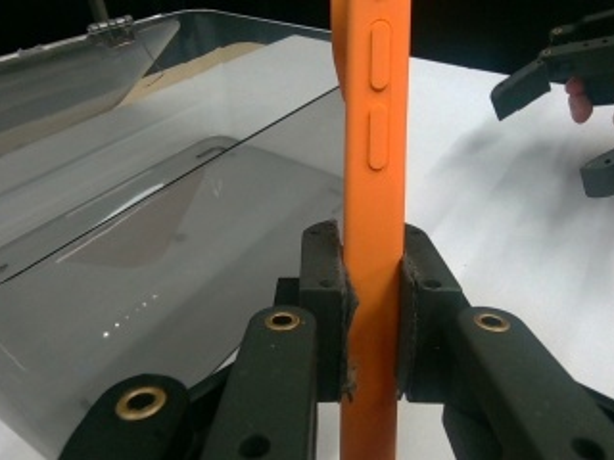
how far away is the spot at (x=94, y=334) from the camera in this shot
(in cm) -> 12.7 centimeters
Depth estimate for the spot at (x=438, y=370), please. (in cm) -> 7.8 centimeters
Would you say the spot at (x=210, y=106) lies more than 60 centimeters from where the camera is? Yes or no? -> no
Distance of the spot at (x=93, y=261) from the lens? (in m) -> 0.115 meters
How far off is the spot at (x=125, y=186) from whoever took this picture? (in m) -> 0.301 meters
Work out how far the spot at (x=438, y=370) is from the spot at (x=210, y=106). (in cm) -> 30.8 centimeters
